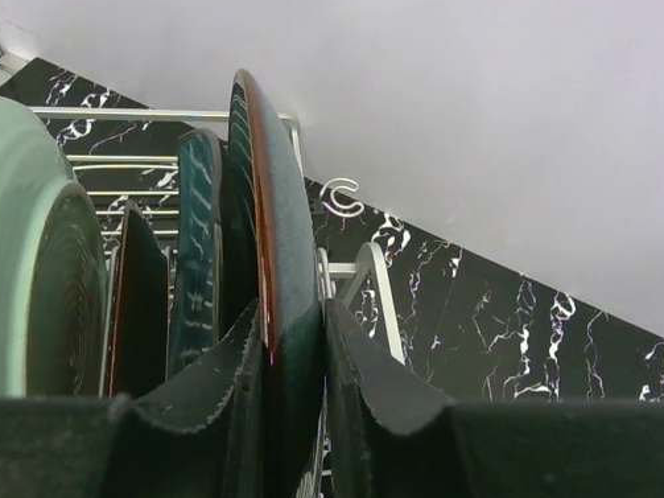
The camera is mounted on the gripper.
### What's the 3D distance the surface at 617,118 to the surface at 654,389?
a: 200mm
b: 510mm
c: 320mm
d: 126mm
c

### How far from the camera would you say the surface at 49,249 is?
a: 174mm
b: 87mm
a

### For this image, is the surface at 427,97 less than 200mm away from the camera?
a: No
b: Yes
a

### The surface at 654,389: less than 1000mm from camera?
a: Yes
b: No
a

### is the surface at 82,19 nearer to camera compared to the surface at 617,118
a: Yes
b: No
b

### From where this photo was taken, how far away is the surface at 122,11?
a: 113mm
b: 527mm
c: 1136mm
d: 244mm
b

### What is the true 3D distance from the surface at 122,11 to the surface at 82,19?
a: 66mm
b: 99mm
a

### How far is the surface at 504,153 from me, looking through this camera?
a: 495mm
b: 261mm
a

